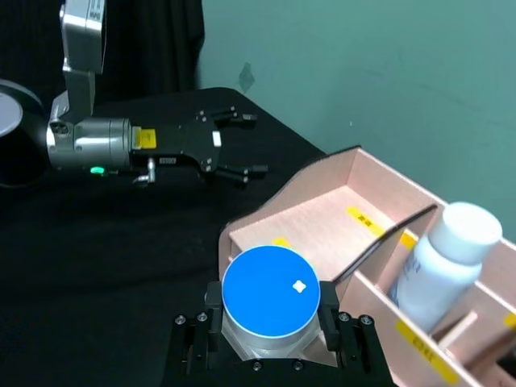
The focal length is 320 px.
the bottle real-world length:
97 mm
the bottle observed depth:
210 mm
